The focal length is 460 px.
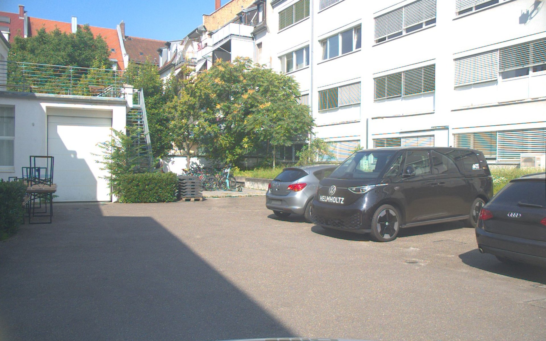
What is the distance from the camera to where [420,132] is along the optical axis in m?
21.5

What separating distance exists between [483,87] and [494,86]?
51cm

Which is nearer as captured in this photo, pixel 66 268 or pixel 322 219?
pixel 66 268

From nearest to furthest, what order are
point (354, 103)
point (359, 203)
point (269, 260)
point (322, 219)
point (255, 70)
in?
1. point (269, 260)
2. point (359, 203)
3. point (322, 219)
4. point (354, 103)
5. point (255, 70)

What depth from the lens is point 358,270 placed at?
6.68 metres

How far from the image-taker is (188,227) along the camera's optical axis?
10.7 m

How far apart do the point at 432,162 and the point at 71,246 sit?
24.8 ft

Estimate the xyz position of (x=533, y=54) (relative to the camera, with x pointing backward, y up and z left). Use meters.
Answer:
(-16.98, 3.99, -9.45)

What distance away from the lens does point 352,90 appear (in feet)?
85.8

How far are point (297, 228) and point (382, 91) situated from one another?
14.9m

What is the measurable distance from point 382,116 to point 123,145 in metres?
13.1

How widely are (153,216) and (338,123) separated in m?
16.3

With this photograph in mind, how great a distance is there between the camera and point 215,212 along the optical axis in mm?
14712

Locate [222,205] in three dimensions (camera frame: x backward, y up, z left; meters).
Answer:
(-17.39, -1.35, 2.08)

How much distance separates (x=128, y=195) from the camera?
17.2 m

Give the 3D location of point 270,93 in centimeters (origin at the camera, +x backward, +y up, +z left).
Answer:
(-2739, 424, 40)

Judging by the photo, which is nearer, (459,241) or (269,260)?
(269,260)

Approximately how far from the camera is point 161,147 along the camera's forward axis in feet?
100

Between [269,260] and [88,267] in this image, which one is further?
[269,260]

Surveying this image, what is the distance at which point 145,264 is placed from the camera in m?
6.86

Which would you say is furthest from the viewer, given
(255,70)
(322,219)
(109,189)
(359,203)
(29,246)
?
(255,70)

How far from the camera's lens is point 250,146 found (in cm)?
2737

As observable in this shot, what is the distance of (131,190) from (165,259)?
10627mm
